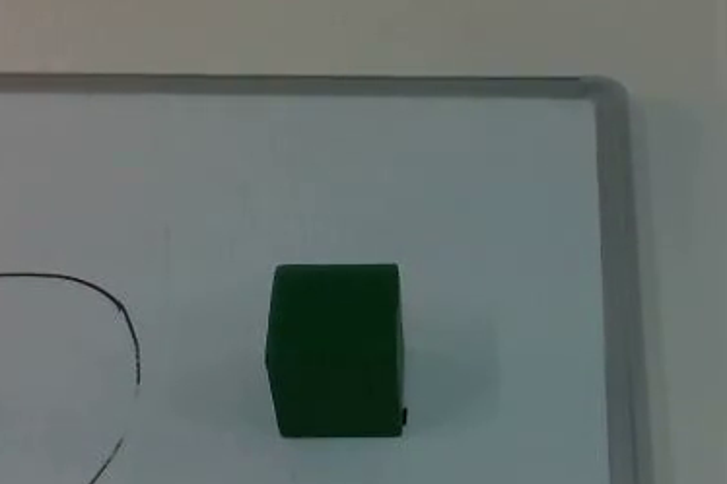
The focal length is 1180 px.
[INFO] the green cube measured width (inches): 2
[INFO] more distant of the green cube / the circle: circle
